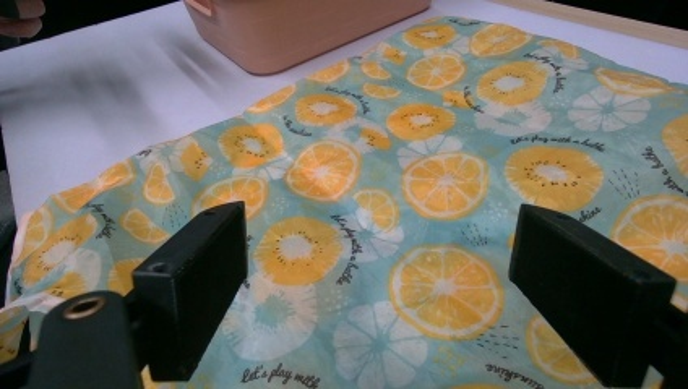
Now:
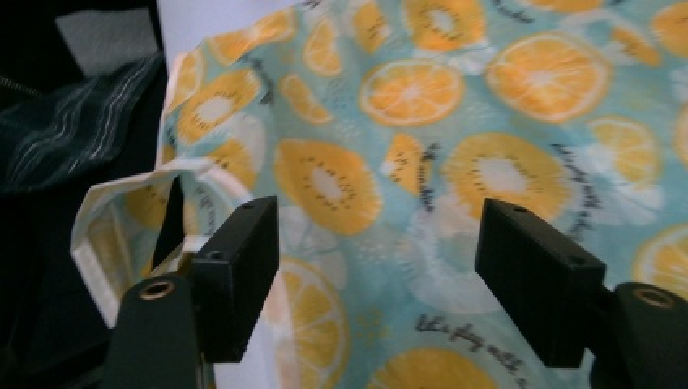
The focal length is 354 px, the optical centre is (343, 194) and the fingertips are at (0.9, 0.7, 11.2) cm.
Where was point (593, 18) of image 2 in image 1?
[349, 125]
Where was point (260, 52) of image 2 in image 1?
[102, 197]
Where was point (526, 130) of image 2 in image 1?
[313, 210]
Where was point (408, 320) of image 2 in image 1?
[234, 376]
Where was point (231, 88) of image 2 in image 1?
[73, 231]
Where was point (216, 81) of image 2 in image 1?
[61, 229]
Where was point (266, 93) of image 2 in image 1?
[103, 228]
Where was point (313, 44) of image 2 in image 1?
[151, 182]
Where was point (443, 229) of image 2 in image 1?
[258, 298]
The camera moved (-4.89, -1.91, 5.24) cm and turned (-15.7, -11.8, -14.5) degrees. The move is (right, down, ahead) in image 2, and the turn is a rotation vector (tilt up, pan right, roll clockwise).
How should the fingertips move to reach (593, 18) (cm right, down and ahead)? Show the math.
Match in image 1: (349, 125)
Lens distortion: small
With the camera's turn undone = (349, 125) rotated by (15.7, 11.8, 14.5) degrees = (460, 27)
Disparity in x = 460 - 593 = -133 px
Pixels from centre = 460 - 343 = 117 px
Depth = (focal length * move right - pixels from centre * move ahead) / disparity = (354 * (-4.89) - 117 * 5.24) / (-133) = (-1731.06 - 613.08) / (-133) = -2344.14 / (-133) = 17.6 cm
Right of the camera ≈ 12.6 cm
Down from the camera ≈ -8.8 cm
From the fingertips = (right, down, depth) - fingertips = (12.6, -8.8, 17.6) - (0.9, 0.7, 11.2) = (11.7, -9.5, 6.4) cm
Would closing now pinch that exact spot? no
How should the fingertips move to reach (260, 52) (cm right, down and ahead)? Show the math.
Match in image 1: (102, 197)
Lens distortion: small
With the camera's turn undone = (102, 197) rotated by (15.7, 11.8, 14.5) degrees = (205, 54)
Disparity in x = 205 - 260 = -55 px
Pixels from centre = 205 - 343 = -138 px
Depth = (focal length * move right - pixels from centre * move ahead) / disparity = (354 * (-4.89) - (-138) * 5.24) / (-55) = (-1731.06 - (-723.12)) / (-55) = -1007.94 / (-55) = 18.3 cm
Right of the camera = (x - centre x) * depth / focal length = (260 - 343) * 18.3 / 354 = -4.3 cm
Down from the camera = (y - centre y) * depth / focal length = (52 - 194) * 18.3 / 354 = -7.3 cm
From the fingertips = (right, down, depth) - fingertips = (-4.3, -7.3, 18.3) - (0.9, 0.7, 11.2) = (-5.2, -8.0, 7.1) cm
Would closing now pinch that exact spot? no
